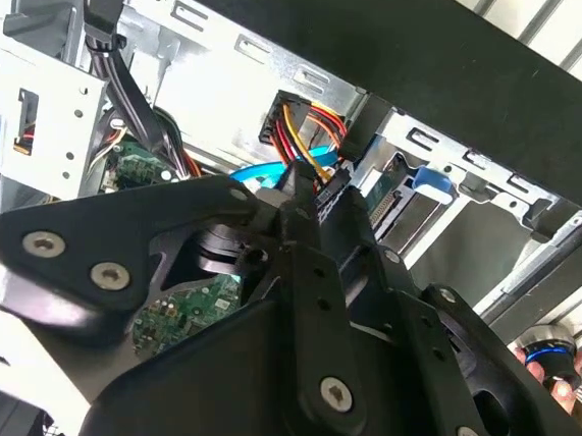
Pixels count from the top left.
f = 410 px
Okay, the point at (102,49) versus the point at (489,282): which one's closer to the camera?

The point at (102,49).

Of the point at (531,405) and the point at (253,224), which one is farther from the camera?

The point at (253,224).

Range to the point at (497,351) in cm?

10.0 cm.

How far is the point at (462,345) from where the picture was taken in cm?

10.4 cm.

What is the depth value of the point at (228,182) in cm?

11.3 cm.

